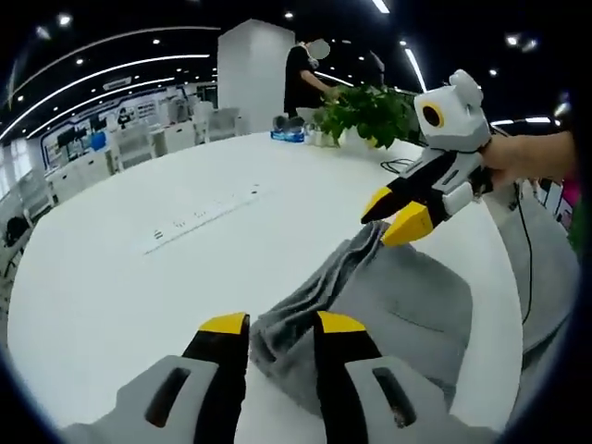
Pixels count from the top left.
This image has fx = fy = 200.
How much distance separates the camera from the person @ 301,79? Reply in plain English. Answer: The person @ 301,79 appears at a camera distance of 1225 mm.
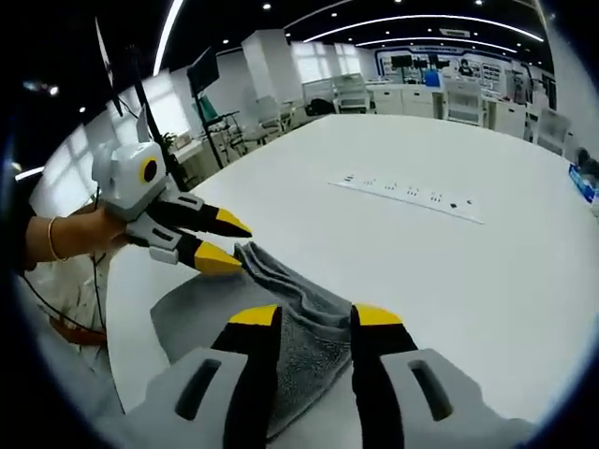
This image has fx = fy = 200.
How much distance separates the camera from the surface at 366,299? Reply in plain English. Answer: The surface at 366,299 appears at a camera distance of 182 mm.
